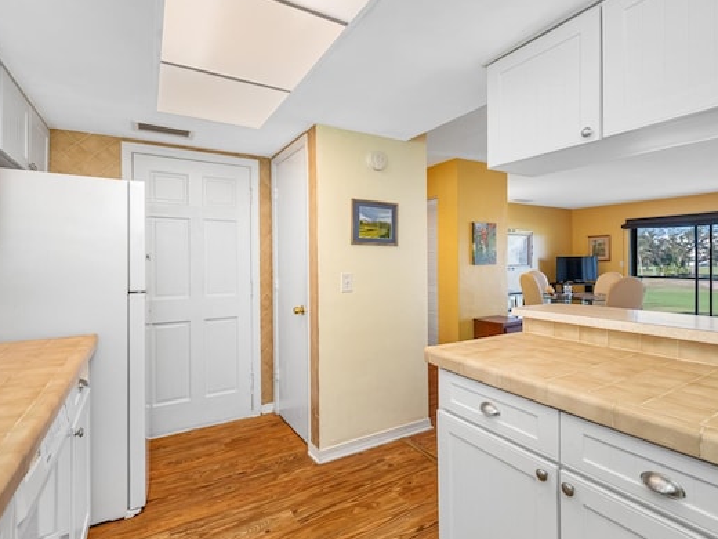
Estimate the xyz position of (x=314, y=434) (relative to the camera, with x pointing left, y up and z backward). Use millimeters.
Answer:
(301, -1102, -2480)

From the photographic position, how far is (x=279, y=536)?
175 cm

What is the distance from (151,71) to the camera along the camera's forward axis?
174 centimetres

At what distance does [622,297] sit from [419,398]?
283cm

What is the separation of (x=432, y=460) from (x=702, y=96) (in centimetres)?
224

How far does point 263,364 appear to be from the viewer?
125 inches

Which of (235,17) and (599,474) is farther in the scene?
(235,17)

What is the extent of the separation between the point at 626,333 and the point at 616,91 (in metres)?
0.88

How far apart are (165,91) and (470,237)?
298 cm

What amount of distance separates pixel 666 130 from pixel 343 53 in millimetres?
1239

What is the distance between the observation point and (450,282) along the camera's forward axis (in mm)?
3887

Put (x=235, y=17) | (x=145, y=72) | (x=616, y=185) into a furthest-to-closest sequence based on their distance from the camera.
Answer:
1. (x=616, y=185)
2. (x=145, y=72)
3. (x=235, y=17)

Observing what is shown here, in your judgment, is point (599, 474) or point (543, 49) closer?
point (599, 474)

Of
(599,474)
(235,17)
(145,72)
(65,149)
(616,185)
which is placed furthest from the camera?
(616,185)

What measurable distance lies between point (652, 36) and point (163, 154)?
2873 mm

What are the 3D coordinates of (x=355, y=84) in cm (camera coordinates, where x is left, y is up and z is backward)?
(2, 93, -188)

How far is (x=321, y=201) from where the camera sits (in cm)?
243

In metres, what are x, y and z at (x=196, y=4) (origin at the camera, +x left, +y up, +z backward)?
(0.57, 0.93, -1.30)

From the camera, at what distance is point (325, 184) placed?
2443 millimetres

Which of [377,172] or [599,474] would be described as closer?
[599,474]

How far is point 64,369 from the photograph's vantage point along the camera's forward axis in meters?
1.27

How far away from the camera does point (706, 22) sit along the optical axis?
1064 mm

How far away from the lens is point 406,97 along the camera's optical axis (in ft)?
6.64
